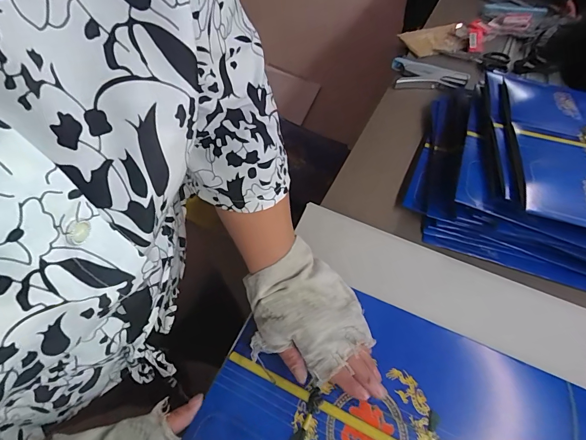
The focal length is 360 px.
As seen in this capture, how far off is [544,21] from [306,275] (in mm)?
890

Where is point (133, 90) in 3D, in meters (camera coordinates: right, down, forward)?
(-0.073, -0.059, 0.163)

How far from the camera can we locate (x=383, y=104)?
720 mm

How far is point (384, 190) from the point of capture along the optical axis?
0.579 meters

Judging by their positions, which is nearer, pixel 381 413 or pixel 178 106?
pixel 178 106

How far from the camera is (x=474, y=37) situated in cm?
79.6

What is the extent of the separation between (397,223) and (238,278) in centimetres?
35.2

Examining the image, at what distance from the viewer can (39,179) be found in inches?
5.47

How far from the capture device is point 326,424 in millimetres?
369

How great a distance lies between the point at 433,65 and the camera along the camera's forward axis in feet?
2.470

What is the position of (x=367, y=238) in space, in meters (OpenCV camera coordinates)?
(0.107, 0.027, 0.516)

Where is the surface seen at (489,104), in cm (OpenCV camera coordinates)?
(31.4, -18.4, 57.2)

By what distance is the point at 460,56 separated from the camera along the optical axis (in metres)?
0.799

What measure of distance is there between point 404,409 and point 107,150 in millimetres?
382

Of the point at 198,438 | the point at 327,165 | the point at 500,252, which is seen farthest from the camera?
the point at 327,165

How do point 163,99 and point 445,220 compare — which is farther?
point 445,220

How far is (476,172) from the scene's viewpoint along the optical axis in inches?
20.17

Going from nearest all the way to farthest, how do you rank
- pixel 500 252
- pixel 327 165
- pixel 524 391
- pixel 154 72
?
pixel 154 72, pixel 524 391, pixel 500 252, pixel 327 165

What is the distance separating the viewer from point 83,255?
0.170m

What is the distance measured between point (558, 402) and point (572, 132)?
1.228ft

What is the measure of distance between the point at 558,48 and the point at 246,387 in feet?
3.579

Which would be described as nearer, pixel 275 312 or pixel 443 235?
pixel 275 312

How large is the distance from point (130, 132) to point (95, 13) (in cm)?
4.9
